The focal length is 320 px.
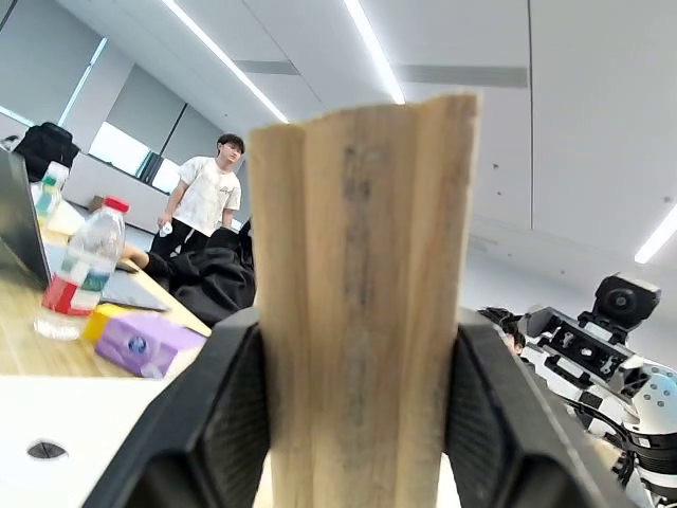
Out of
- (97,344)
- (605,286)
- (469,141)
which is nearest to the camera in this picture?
(469,141)

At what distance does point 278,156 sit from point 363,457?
70mm

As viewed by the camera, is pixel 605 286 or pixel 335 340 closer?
pixel 335 340

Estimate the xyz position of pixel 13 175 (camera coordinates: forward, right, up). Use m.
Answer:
(0.527, -0.561, 0.174)

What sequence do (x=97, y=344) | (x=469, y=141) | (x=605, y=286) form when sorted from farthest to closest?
1. (x=97, y=344)
2. (x=605, y=286)
3. (x=469, y=141)

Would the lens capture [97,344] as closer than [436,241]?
No

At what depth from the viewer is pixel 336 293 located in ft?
0.218

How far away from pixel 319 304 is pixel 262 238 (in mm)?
19

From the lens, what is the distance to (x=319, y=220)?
65mm

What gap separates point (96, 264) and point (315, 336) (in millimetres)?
561

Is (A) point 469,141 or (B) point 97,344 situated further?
(B) point 97,344

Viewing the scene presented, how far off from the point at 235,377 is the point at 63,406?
411 millimetres

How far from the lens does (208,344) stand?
0.229 feet

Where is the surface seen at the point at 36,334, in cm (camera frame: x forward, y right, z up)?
(46.3, -45.5, -8.1)

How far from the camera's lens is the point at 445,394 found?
0.072 metres

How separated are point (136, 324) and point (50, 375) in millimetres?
120

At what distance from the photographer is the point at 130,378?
474mm

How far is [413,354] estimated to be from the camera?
0.068 metres

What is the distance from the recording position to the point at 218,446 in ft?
0.182

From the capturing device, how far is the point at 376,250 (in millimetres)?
64

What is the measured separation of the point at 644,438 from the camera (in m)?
0.326

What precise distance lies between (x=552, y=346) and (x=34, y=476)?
0.465m

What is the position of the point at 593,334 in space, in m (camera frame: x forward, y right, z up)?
(0.320, 0.243, -0.055)
